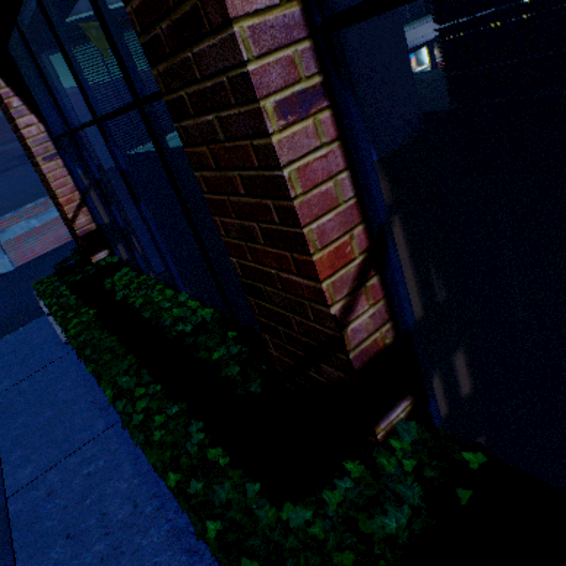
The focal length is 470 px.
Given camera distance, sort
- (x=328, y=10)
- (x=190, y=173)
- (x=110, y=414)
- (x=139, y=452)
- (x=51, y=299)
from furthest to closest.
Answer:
(x=51, y=299)
(x=110, y=414)
(x=139, y=452)
(x=190, y=173)
(x=328, y=10)

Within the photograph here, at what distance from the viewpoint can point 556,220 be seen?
1.69m

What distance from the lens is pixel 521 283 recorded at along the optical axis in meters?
1.94

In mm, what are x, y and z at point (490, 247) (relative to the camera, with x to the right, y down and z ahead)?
(839, -149, 1961)

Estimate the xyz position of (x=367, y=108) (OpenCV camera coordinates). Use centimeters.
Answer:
(30, -64, 170)

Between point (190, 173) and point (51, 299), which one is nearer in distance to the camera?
point (190, 173)

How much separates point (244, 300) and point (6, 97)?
376cm

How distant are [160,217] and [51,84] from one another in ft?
5.59

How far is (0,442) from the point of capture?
16.8 ft

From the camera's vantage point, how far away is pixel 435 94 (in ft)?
6.87

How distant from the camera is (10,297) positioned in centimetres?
1057

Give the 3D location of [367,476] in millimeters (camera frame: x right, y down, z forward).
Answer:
(339, 782, 1970)

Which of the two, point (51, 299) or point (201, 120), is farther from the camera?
point (51, 299)

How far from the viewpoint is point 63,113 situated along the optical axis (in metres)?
4.58

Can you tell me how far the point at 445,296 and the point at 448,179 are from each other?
1.76 feet

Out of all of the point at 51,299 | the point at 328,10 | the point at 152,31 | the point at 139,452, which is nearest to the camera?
the point at 328,10

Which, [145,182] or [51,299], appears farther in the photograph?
[51,299]

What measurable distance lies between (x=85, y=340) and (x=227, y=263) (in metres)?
1.43

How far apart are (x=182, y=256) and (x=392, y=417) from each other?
3.70 metres

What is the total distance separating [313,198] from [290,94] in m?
0.35

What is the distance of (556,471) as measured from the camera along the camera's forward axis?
7.78ft

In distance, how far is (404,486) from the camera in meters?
1.87

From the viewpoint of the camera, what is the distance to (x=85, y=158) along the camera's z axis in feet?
15.7
